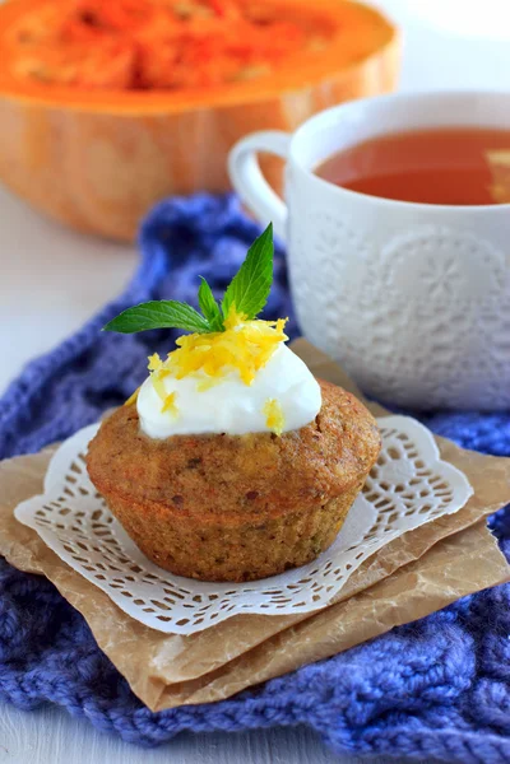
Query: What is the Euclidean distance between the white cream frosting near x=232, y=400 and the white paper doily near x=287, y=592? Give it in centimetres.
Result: 4.9
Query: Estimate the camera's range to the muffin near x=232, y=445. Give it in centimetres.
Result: 38.2
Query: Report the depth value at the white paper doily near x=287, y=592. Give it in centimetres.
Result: 38.3
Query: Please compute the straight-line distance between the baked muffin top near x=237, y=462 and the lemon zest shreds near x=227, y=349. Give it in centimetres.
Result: 2.8
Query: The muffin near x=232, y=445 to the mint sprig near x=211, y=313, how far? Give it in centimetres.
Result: 3.6
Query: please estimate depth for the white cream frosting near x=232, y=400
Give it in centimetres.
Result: 37.9
